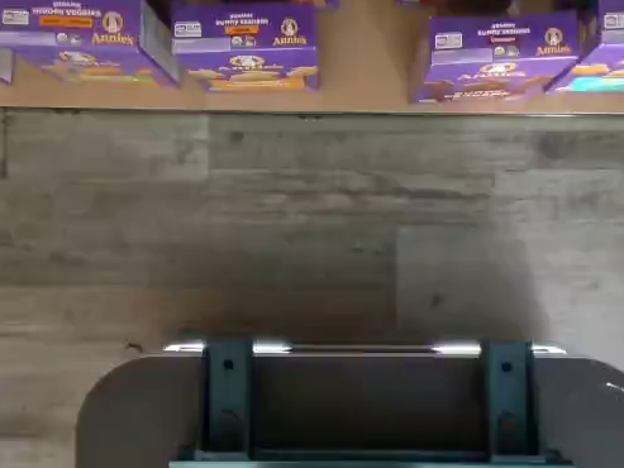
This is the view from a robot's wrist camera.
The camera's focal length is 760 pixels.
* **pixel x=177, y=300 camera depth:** 100.7 cm.
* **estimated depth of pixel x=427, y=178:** 99.3 cm.
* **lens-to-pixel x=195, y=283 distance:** 100.6 cm.
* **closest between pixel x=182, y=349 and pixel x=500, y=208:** Pixel x=182, y=349.
